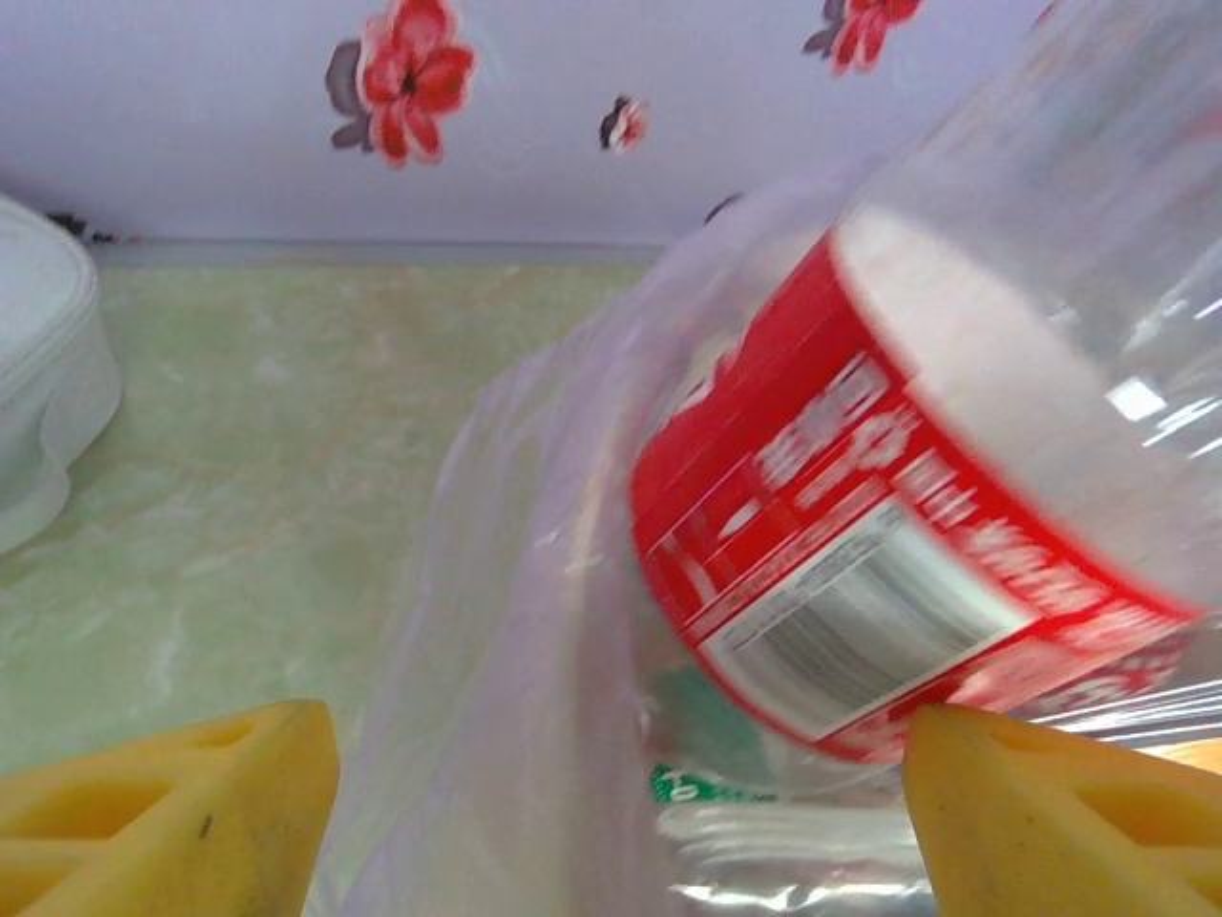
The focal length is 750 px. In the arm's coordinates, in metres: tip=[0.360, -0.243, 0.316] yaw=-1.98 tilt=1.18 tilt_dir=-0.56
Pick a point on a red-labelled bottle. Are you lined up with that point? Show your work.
Red-labelled bottle: pixel (858, 535)
Spot straight below the gripper: (385, 913)
Gap right in the image ≈ 0.018 m
Gap up in the image ≈ 0.010 m
Image right, in the arm's axes = (cos(yaw), sin(yaw)) = (cos(-1.98), sin(-1.98)) = (-0.398, -0.917)
Image up, in the arm's axes = (-sin(yaw), cos(yaw)) = (0.917, -0.398)
Move = gap right * image right + gap up * image up = 0.018 * (-0.398, -0.917) + 0.010 * (0.917, -0.398) = (0.002, -0.020) m
New position = tip + move = (0.360, -0.243) + (0.002, -0.020) = (0.362, -0.263) m
Length of the move = sqrt(0.002^2 + (-0.020)^2) = 0.02010 m
Lined up (within 0.02 m)? 0.02010 >= 0.02, so no
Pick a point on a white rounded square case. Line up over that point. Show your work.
White rounded square case: pixel (39, 381)
Spot straight below the gripper: (385, 913)
Gap right in the image ≈ -0.189 m
Gap up in the image ≈ 0.179 m
Image right, in the arm's axes = (cos(yaw), sin(yaw)) = (cos(-1.98), sin(-1.98)) = (-0.398, -0.917)
Image up, in the arm's axes = (-sin(yaw), cos(yaw)) = (0.917, -0.398)
Move = gap right * image right + gap up * image up = -0.189 * (-0.398, -0.917) + 0.179 * (0.917, -0.398) = (0.239, 0.102) m
New position = tip + move = (0.360, -0.243) + (0.239, 0.102) = (0.599, -0.141) m
Length of the move = sqrt(0.239^2 + 0.102^2) = 0.260 m
Lined up already (within 0.02 m)? 0.260 >= 0.02, so no
